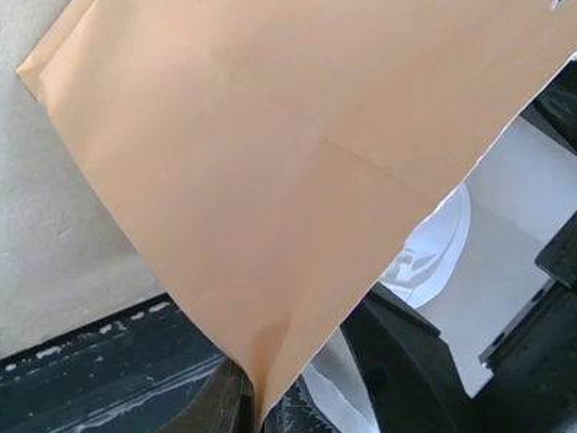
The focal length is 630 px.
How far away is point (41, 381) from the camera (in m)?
0.37

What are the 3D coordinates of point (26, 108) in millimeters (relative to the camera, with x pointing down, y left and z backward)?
(-52, 128, -309)

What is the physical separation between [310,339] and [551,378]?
0.06 metres

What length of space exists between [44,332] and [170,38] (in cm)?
21.6

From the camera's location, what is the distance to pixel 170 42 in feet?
0.72

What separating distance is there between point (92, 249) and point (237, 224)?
0.23 meters

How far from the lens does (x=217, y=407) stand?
10.3 centimetres

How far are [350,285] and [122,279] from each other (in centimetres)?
28.0

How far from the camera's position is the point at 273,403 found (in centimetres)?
10.6

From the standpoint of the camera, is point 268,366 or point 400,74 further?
point 400,74

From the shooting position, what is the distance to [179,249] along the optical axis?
6.47 inches

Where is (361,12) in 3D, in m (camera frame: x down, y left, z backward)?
(-0.053, -0.019, -0.167)

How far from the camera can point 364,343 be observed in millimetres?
180

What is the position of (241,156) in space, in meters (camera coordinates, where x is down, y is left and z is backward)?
(-0.016, 0.012, -0.168)

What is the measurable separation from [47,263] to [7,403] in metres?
0.09

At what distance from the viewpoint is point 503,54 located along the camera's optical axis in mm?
133

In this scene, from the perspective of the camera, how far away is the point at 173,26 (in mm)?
224

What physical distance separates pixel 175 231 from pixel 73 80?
0.12 m

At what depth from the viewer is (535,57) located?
0.417ft

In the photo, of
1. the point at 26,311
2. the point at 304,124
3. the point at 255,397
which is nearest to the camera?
the point at 255,397

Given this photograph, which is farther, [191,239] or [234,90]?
[234,90]

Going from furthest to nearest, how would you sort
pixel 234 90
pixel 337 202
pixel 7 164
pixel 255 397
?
pixel 7 164, pixel 234 90, pixel 337 202, pixel 255 397
